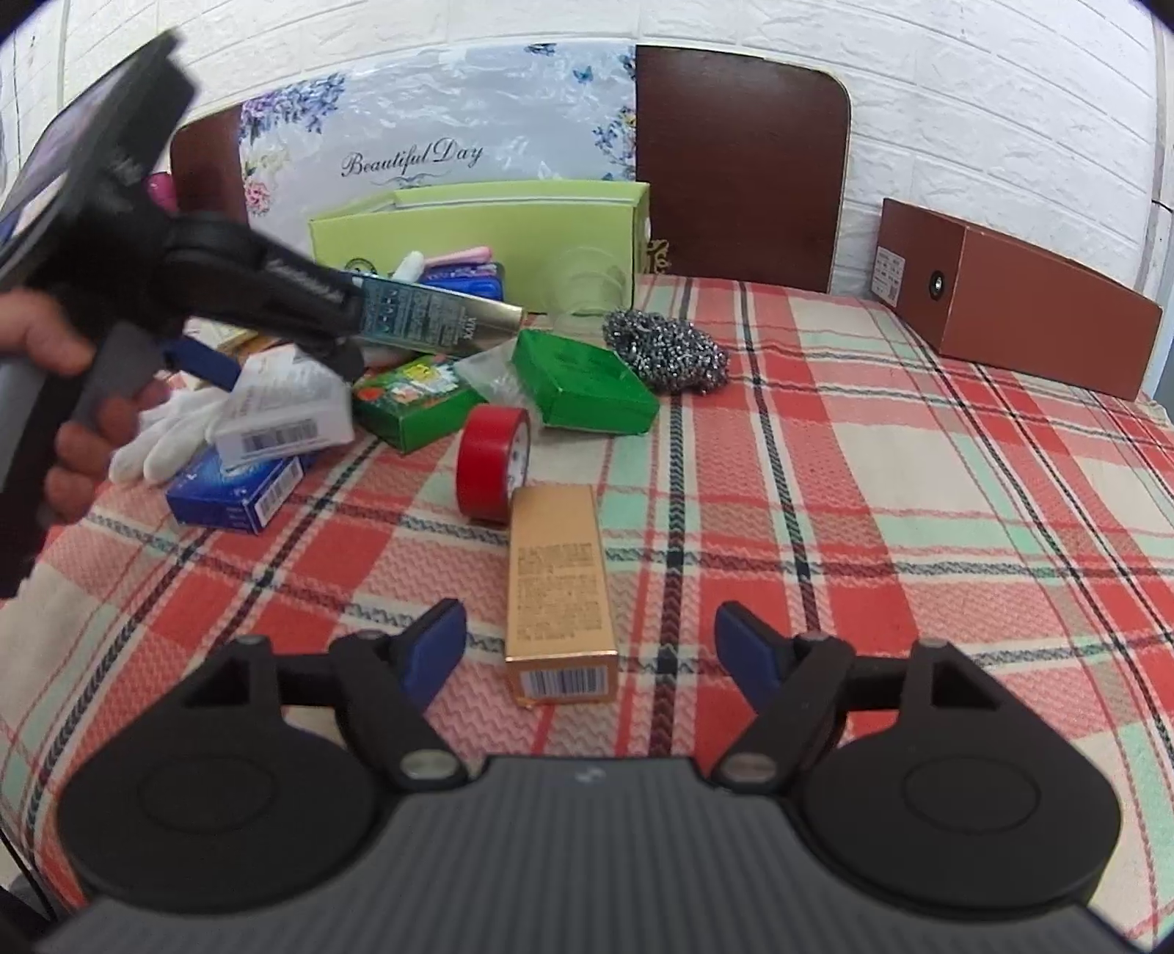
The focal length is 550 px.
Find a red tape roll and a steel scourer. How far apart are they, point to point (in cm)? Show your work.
Red tape roll: at (492, 462), depth: about 19.9 cm
Steel scourer: at (665, 352), depth: about 29.6 cm
Offset across the image: about 10.1 cm
Depth offset = 29.6 - 19.9 = 9.7 cm
Straight-line distance = sqrt(offset across the image^2 + depth offset^2) = sqrt(10.1^2 + 9.7^2) = 14.0 cm
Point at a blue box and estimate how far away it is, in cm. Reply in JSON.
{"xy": [235, 492], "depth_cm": 19.8}
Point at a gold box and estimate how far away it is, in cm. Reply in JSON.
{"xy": [562, 588], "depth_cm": 16.1}
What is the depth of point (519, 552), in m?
0.174
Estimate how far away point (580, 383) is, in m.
0.259
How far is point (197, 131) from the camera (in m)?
0.477
